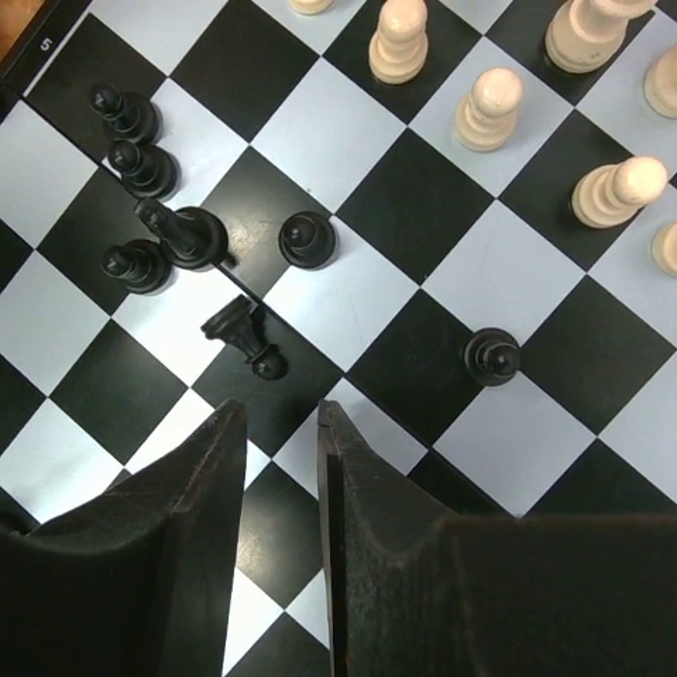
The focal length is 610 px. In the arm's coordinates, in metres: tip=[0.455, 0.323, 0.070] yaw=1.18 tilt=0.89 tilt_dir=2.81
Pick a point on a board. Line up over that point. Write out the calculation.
Board: at (43, 377)
Going straight down, the gripper lands at: (291, 404)
Error right in the picture ≈ -0.077 m
Error up in the picture ≈ 0.007 m
Picture right, in the arm's axes = (cos(yaw), sin(yaw)) = (cos(1.18), sin(1.18)) = (0.381, 0.925)
Picture up, in the arm's axes = (-sin(yaw), cos(yaw)) = (-0.925, 0.381)
Move = error right × picture right + error up × picture up = -0.077 × (0.381, 0.925) + 0.007 × (-0.925, 0.381) = (-0.036, -0.069) m
Target = tip + move = (0.455, 0.323) + (-0.036, -0.069) = (0.419, 0.254) m
Length of the move = √((-0.036)² + (-0.069)²) = 0.078 m
Lined up before moving (within 0.02 m)? 0.078 ≥ 0.02, so no
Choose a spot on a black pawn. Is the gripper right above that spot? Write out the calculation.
Black pawn: at (229, 327)
Going straight down, the gripper lands at: (291, 404)
Error right in the picture ≈ -0.016 m
Error up in the picture ≈ 0.021 m
Picture right, in the arm's axes = (cos(yaw), sin(yaw)) = (cos(1.18), sin(1.18)) = (0.381, 0.925)
Picture up, in the arm's axes = (-sin(yaw), cos(yaw)) = (-0.925, 0.381)
Move = error right × picture right + error up × picture up = -0.016 × (0.381, 0.925) + 0.021 × (-0.925, 0.381) = (-0.026, -0.007) m
Target = tip + move = (0.455, 0.323) + (-0.026, -0.007) = (0.429, 0.316) m
Length of the move = √((-0.026)² + (-0.007)²) = 0.027 m
Lined up (within 0.02 m)? 0.027 ≥ 0.02, so no
